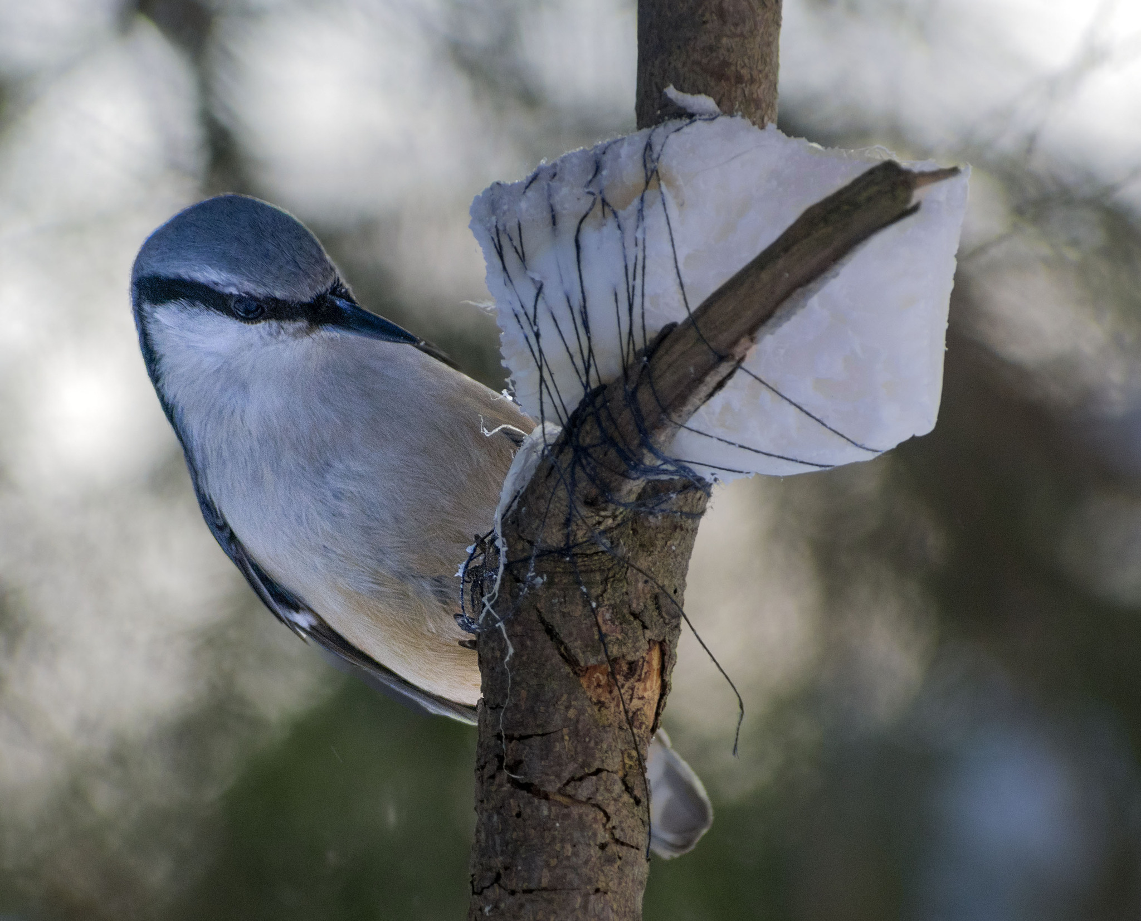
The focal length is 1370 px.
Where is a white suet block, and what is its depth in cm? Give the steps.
Position in the image: (687, 247)
Edges: (471, 223), (940, 346)
Apparent size = sqrt((940 - 471)^2 + (346 - 223)^2) = 485 px
Physical size ≈ 6.6 cm
Distance = focal length * physical size / apparent size = 1370 * 6.6 / 485 = 18.6 cm
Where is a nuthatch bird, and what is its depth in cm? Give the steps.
Position in the image: (337, 460)
Edges: (168, 223), (661, 853)
Apparent size = sqrt((661 - 168)^2 + (853 - 223)^2) = 800 px
Physical size ≈ 15.6 cm
Distance = focal length * physical size / apparent size = 1370 * 15.6 / 800 = 26.7 cm
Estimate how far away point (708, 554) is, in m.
0.36
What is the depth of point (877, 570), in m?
0.35
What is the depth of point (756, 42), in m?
0.24
